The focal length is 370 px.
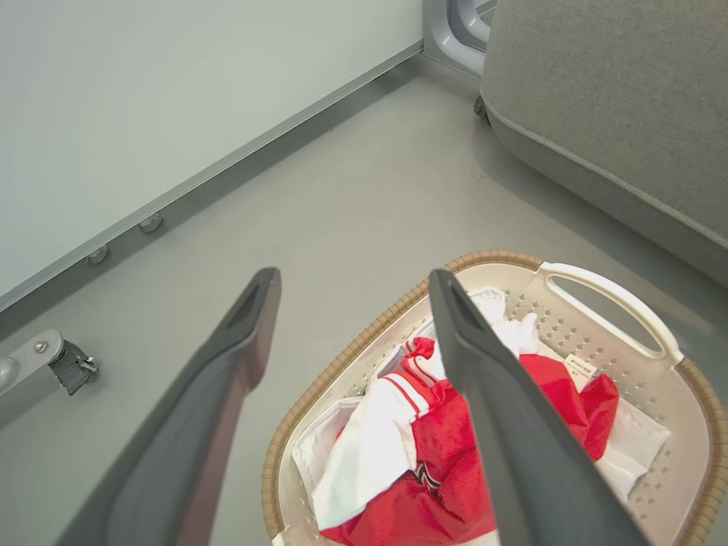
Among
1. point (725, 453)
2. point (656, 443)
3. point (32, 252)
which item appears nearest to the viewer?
point (725, 453)

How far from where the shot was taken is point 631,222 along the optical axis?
42.8cm

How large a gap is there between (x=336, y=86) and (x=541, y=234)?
38.2 centimetres

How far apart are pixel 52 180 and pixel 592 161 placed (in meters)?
0.612

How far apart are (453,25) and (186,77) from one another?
1.520 ft

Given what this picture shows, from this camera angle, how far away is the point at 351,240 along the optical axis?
1.734 ft

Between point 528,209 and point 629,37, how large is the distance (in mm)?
243

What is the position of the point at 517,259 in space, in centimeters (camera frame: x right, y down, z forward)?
(13.0, -1.1, 31.9)

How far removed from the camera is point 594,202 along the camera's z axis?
448 mm

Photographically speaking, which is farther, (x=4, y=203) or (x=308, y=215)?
(x=308, y=215)

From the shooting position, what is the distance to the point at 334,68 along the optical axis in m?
0.557

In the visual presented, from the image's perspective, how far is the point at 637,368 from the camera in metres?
0.299

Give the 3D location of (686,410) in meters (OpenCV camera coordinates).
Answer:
(0.231, 0.099, 0.269)

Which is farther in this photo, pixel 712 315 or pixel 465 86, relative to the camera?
pixel 465 86

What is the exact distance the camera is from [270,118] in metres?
0.542

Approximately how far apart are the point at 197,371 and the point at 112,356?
517mm

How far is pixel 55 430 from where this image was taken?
0.438 m

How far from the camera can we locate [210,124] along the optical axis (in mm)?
489

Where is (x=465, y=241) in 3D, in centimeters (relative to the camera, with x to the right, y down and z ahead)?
(13.6, -4.3, 50.6)

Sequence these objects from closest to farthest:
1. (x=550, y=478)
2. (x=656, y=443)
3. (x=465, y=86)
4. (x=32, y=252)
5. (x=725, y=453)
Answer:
(x=550, y=478) < (x=725, y=453) < (x=656, y=443) < (x=32, y=252) < (x=465, y=86)

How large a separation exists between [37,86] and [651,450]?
650 millimetres

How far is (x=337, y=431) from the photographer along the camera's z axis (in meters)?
0.305
